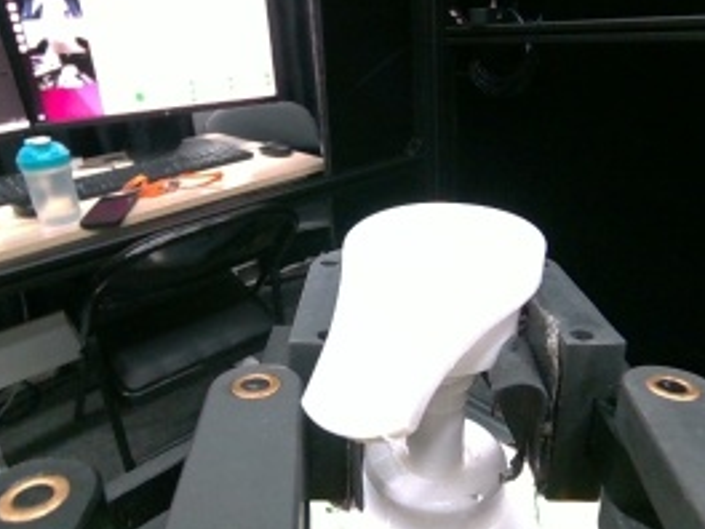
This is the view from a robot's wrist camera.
Prompt: Depth estimate for pixel <121, 370>, please. (in cm) Digits only.
Response: 122

Prompt: depth from camera for pixel <276, 279>
(in cm) Digits only.
Response: 145

Prompt: Compare the depth of pixel <508, 132> and pixel <631, 439>; which is closer to the camera?
Response: pixel <631, 439>

Prompt: Quick one: depth of pixel <631, 442> (cm)? Digits only.
Response: 7

Prompt: Estimate the distance between the camera and pixel <292, 439>. (in cm) Digits only.
Response: 6

Prompt: depth from camera for pixel <431, 17>
(in cm) Digits only.
Response: 128

